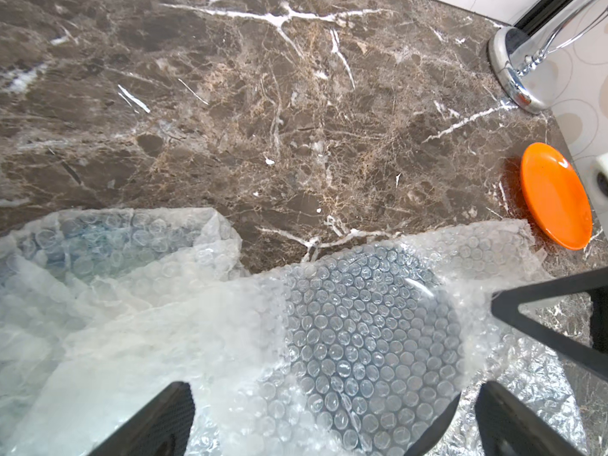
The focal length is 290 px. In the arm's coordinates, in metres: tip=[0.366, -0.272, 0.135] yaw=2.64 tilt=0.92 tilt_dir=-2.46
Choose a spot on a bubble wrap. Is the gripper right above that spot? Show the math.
Bubble wrap: at (49, 343)
Spot straight below the gripper: (265, 376)
Offset right in the image ≈ -0.102 m
Offset up in the image ≈ 0.018 m
Image right, in the arm's axes = (cos(yaw), sin(yaw)) = (cos(2.64), sin(2.64)) = (-0.877, 0.481)
Image up, in the arm's axes = (-sin(yaw), cos(yaw)) = (-0.481, -0.877)
Move = offset right * image right + offset up * image up = -0.102 * (-0.877, 0.481) + 0.018 * (-0.481, -0.877) = (0.081, -0.065) m
Target = tip + move = (0.366, -0.272) + (0.081, -0.065) = (0.447, -0.337) m
Length of the move = sqrt(0.081^2 + (-0.065)^2) = 0.104 m
Lined up (within 0.02 m)? 0.104 >= 0.02, so no
